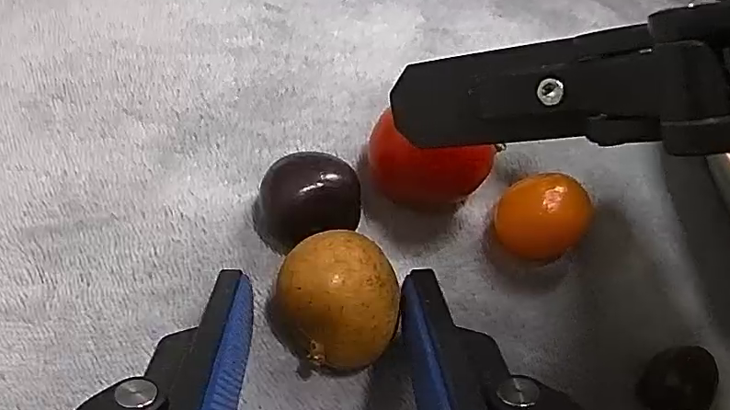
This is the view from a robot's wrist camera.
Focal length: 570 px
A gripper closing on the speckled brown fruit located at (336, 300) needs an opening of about 2.6 centimeters.
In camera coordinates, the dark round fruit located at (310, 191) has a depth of 12.9 centimeters.
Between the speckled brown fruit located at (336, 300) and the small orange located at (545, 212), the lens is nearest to the speckled brown fruit.
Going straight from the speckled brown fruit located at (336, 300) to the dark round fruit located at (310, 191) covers 2.9 centimeters.
